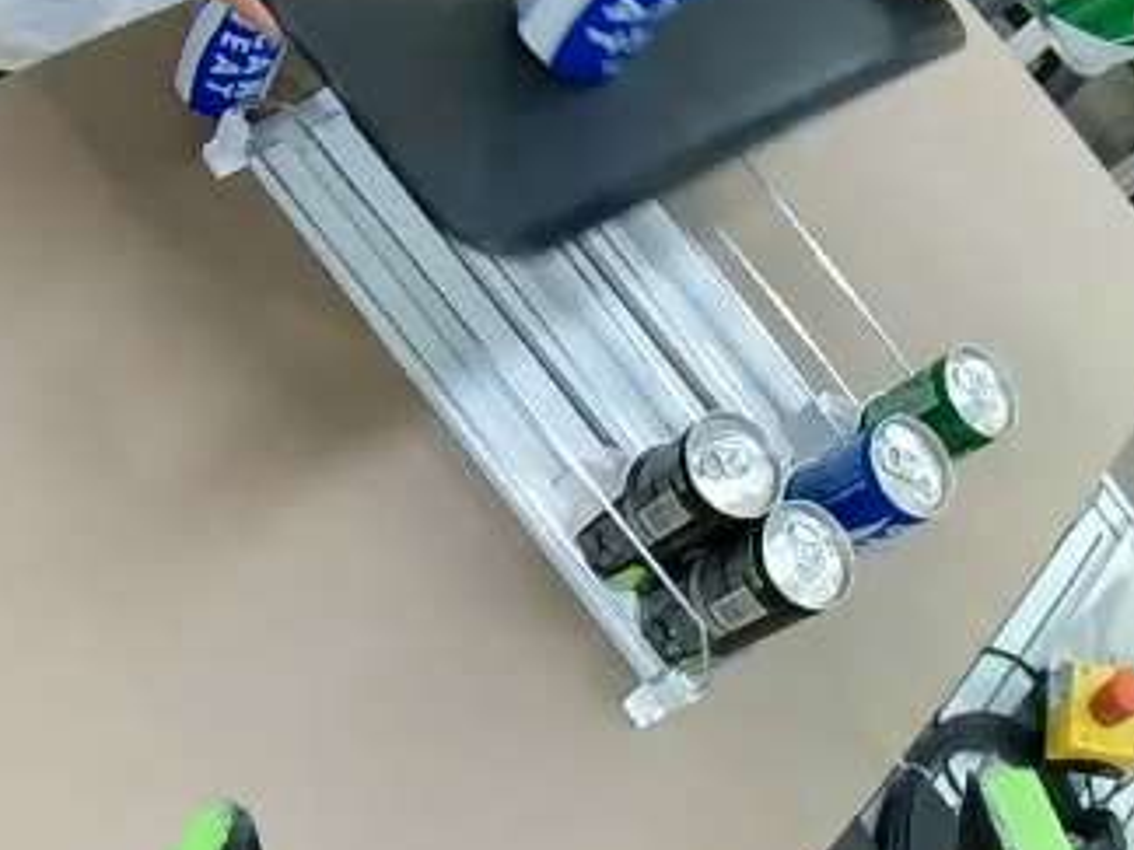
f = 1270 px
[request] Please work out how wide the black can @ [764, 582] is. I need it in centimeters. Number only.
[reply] 4.7
